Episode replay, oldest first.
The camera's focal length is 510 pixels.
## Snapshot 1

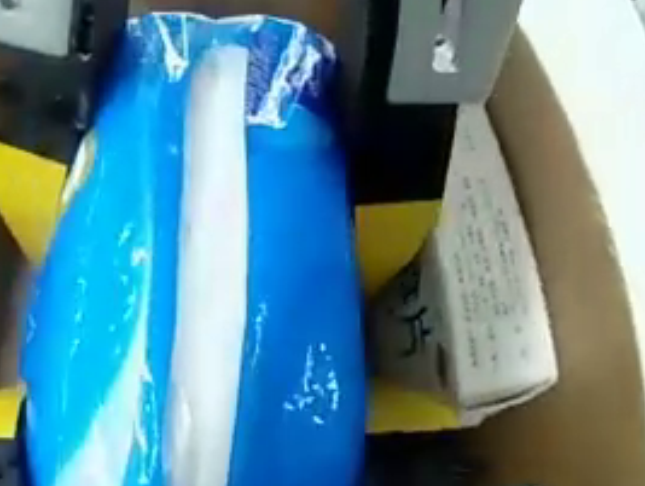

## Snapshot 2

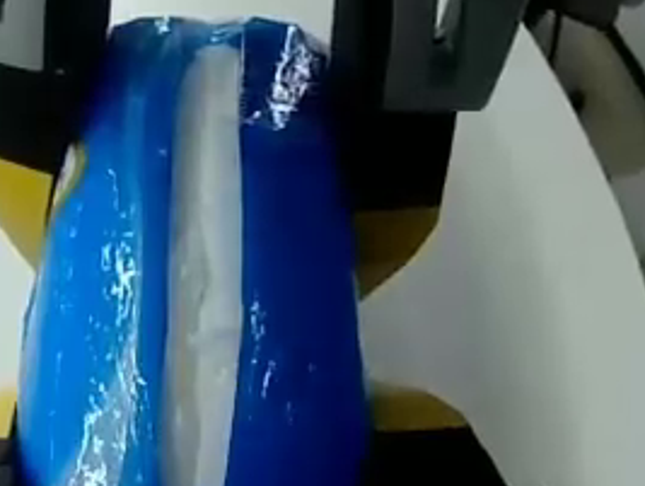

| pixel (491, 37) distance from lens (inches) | 3.2 |
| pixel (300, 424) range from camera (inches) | 3.1 |
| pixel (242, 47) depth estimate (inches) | 4.2 |
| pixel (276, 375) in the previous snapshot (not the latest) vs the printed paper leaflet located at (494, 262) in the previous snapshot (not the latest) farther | printed paper leaflet located at (494, 262) in the previous snapshot (not the latest) |
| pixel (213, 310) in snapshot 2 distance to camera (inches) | 3.2 |
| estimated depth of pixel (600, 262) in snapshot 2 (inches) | 9.0 |
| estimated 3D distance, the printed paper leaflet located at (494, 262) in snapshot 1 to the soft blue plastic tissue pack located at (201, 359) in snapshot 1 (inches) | 2.9 |
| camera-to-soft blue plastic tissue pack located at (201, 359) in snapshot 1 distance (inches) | 3.1 |
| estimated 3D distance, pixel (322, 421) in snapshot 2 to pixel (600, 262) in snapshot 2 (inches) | 8.1 |
